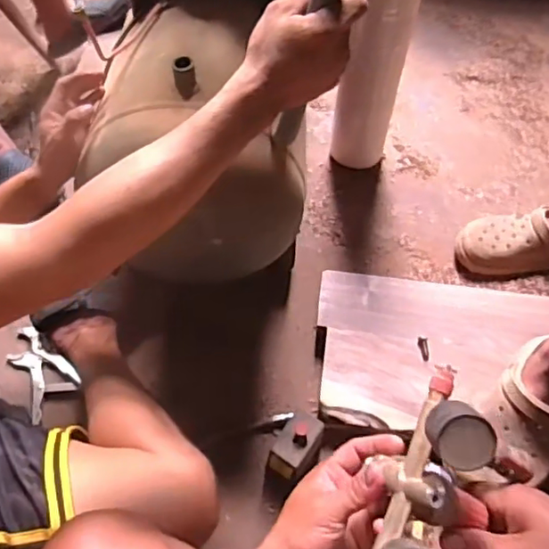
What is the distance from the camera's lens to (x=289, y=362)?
37.14 inches

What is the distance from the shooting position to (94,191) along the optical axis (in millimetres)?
450

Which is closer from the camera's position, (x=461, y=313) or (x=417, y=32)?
(x=461, y=313)

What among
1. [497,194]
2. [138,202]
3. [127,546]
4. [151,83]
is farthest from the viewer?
[497,194]

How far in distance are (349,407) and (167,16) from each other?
632 millimetres

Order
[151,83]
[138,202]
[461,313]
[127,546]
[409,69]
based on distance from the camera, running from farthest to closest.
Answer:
[409,69]
[461,313]
[151,83]
[127,546]
[138,202]

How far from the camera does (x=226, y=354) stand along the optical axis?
92.4 cm

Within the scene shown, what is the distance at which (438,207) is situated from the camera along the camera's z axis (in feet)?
3.747

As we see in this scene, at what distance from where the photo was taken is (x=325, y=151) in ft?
4.036

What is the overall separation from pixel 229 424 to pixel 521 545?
1.773ft

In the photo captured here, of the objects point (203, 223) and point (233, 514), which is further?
point (233, 514)

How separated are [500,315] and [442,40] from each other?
858mm

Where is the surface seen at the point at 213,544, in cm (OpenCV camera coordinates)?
(-9.2, 38.6, 82.9)

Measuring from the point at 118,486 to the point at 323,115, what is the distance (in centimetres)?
92.7

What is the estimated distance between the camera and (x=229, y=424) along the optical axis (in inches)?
35.57

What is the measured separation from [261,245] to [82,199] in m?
0.377

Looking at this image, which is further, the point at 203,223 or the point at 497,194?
the point at 497,194

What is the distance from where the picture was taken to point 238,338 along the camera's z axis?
0.924 metres

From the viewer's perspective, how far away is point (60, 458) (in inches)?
27.15

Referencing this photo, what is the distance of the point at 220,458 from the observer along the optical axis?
2.915ft

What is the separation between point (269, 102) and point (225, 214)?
0.930 feet

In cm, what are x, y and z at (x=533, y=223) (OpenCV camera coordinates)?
(45.0, -9.4, 102.3)

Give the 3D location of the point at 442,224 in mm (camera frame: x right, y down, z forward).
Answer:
(322, -102, 1114)
